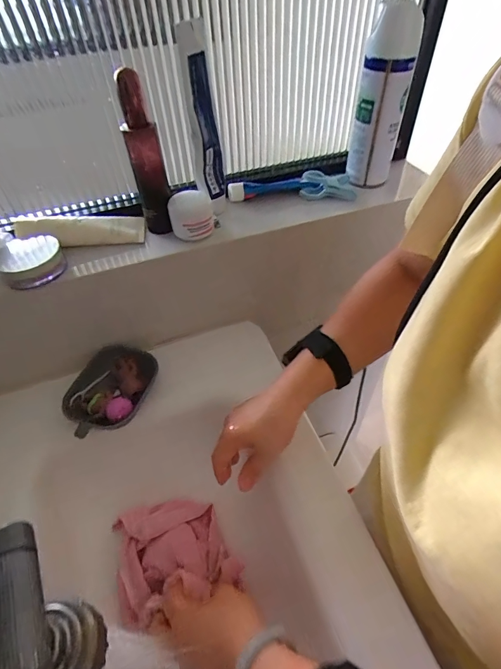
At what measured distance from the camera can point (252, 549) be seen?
44.1 cm

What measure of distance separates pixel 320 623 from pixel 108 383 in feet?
1.261

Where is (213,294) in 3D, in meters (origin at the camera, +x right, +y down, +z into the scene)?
(-0.056, -0.061, 0.557)

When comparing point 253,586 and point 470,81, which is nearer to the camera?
point 253,586

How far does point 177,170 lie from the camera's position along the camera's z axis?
1.738 feet

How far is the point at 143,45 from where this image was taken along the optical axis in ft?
1.268

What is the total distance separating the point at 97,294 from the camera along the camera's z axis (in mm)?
481

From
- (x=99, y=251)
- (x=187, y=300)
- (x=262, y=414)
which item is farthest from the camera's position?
(x=187, y=300)

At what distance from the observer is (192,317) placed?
0.574m

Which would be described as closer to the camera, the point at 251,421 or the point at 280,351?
the point at 251,421

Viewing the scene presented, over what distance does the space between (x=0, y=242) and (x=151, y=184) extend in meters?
0.202

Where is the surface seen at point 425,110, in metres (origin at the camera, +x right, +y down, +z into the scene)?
(0.269, -0.346, 0.569)

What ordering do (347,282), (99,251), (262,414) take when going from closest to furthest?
(262,414) → (99,251) → (347,282)

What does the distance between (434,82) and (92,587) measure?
87.8 centimetres

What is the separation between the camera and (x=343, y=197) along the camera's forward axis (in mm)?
546

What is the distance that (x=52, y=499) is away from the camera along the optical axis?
51.1 cm

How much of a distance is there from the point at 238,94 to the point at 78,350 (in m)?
0.416

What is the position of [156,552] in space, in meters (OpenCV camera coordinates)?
(-0.113, 0.261, 0.442)

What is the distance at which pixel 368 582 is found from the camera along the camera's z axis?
40.2cm

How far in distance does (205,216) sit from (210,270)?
75 mm

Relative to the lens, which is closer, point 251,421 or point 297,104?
point 251,421

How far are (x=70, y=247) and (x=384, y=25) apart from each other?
469 millimetres

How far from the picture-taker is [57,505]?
1.689ft
